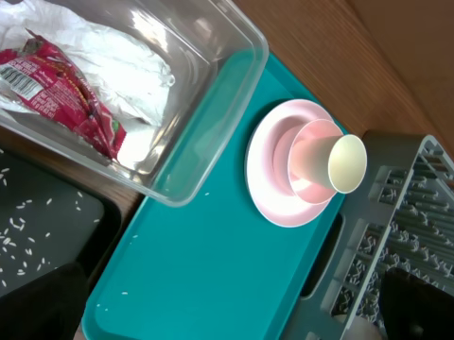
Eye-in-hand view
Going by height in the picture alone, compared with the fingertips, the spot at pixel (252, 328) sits lower.
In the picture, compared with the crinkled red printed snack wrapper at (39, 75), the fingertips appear lower.
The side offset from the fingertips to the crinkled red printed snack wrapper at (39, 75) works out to 15.6 centimeters left.
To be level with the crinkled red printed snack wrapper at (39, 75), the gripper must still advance 18.1 centimeters.
